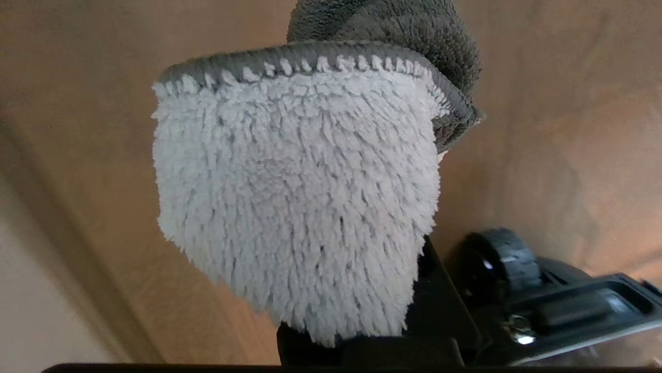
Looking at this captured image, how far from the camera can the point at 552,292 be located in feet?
1.377

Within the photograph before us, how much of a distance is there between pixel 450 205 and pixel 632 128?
32.0 centimetres

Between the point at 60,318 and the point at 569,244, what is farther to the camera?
the point at 569,244

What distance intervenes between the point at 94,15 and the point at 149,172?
17.6 cm

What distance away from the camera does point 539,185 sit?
0.559m

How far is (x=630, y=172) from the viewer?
22.69 inches

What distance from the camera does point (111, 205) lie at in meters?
0.433

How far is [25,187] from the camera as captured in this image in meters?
0.406

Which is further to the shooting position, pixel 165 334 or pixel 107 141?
pixel 165 334

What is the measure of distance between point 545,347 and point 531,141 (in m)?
0.304

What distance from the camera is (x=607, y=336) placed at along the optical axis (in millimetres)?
366

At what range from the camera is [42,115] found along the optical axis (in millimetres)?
373

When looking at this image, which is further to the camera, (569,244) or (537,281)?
(569,244)

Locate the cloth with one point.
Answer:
(299, 206)

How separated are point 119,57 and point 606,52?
636mm

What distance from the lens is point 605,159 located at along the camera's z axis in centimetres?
55.8

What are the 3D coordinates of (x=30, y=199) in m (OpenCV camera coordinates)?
(-0.372, 0.009, 0.413)

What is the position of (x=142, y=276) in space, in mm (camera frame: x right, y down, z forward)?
(-277, 125, 491)
